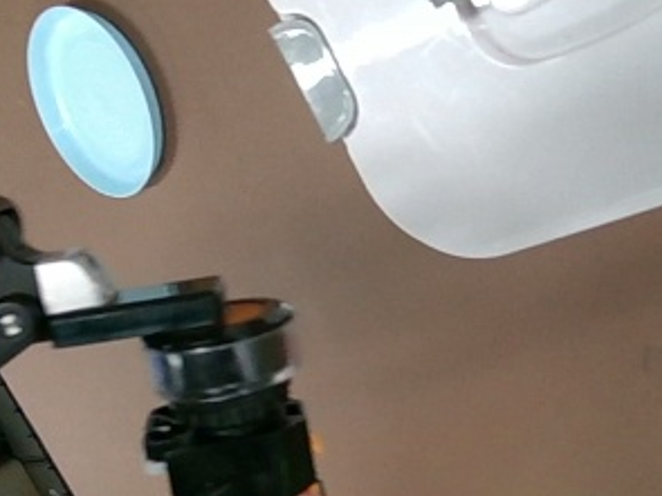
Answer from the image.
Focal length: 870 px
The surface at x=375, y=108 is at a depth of 433 millimetres.
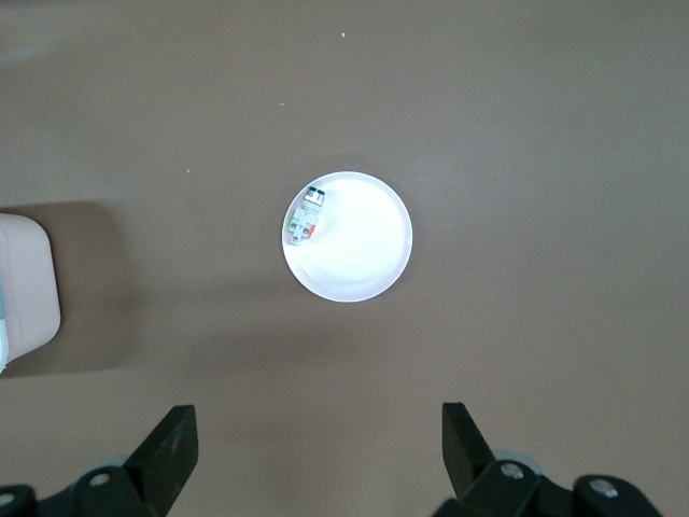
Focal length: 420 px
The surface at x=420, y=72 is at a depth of 583 millimetres.
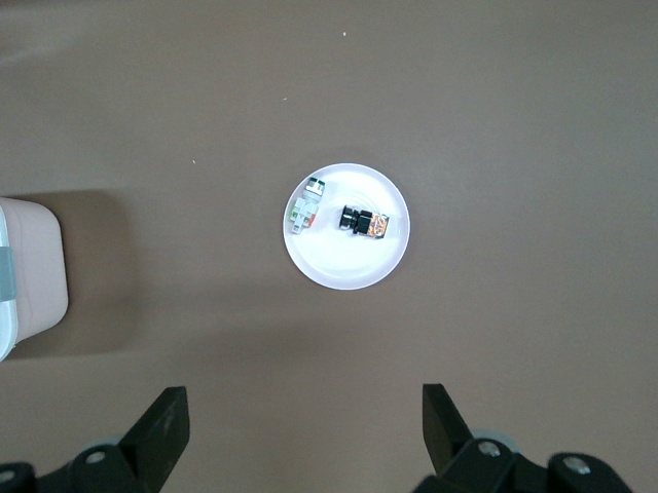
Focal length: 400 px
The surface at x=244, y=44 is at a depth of 590 millimetres.
